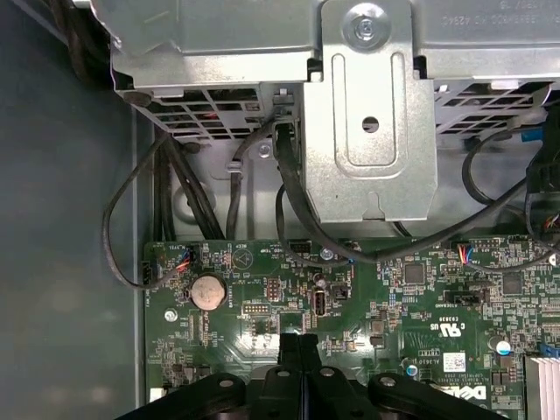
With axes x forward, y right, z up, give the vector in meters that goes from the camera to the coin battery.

(0.202, -0.040, -0.045)

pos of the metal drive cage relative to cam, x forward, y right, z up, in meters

(0.127, 0.033, 0.036)

